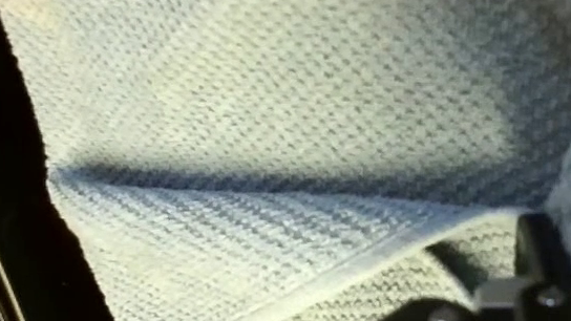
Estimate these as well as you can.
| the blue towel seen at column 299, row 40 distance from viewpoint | 22.4 centimetres |
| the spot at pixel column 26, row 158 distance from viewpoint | 48.1 centimetres |
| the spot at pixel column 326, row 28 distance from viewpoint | 21.6 centimetres |
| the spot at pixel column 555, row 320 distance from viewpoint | 11.1 centimetres |
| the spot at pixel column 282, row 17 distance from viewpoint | 22.5 centimetres |
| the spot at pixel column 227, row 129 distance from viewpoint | 26.0 centimetres |
